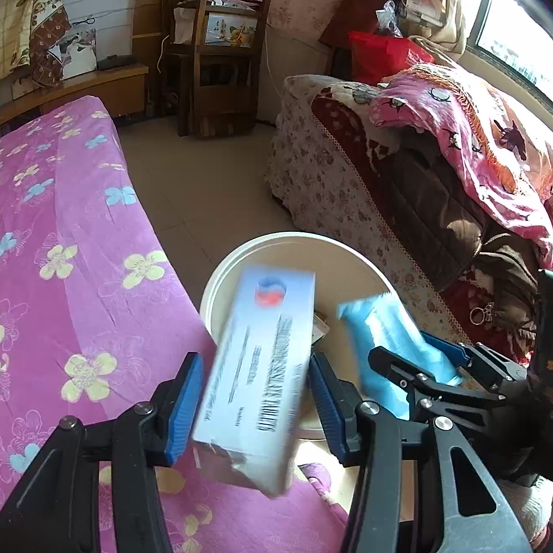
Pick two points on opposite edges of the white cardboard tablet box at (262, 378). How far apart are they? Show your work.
Actual size: about 4.2 cm
Endpoints: (211, 370), (304, 385)
Apparent size = sqrt((304 - 211)^2 + (385 - 370)^2) = 94 px
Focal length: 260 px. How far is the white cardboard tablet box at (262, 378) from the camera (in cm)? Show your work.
Distance = focal length * actual size / apparent size = 260 * 4.2 / 94 = 11.6 cm
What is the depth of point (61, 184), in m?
0.22
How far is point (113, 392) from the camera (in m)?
0.14
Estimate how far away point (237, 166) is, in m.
1.04
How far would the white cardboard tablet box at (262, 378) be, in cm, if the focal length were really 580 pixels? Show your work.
Distance = focal length * actual size / apparent size = 580 * 4.2 / 94 = 25.9 cm
